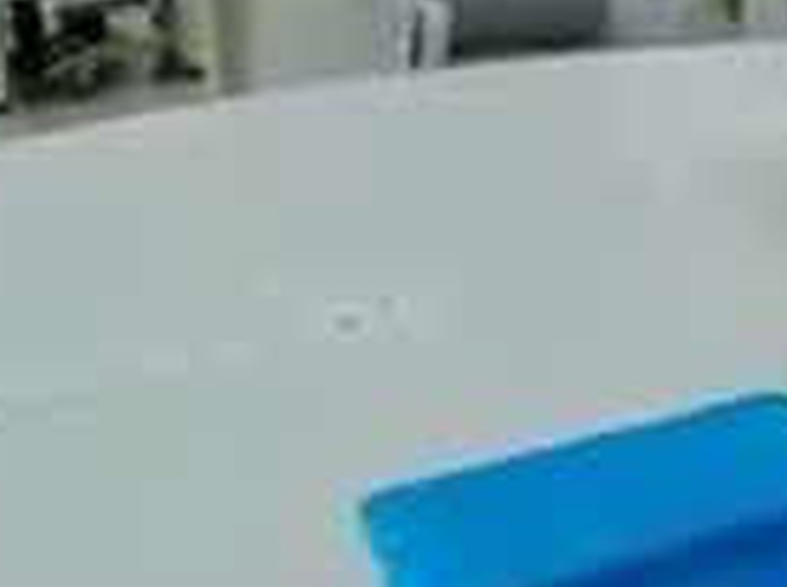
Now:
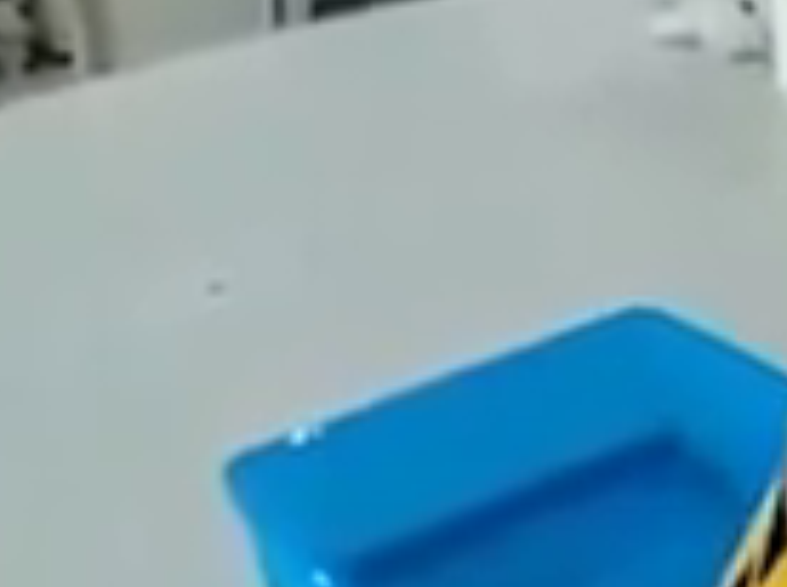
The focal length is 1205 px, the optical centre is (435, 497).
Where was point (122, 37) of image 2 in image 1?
[257, 58]
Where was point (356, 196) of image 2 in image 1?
[493, 247]
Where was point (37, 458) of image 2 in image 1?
[158, 469]
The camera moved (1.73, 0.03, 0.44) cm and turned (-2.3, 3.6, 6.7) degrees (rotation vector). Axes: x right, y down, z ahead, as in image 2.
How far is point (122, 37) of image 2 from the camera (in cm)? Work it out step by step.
Match in image 1: (257, 58)
Lens distortion: too large to triangulate
Estimated depth ≈ 265.0 cm
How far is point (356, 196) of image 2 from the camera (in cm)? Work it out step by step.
Match in image 1: (493, 247)
Lens distortion: too large to triangulate
Estimated depth ≈ 69.7 cm
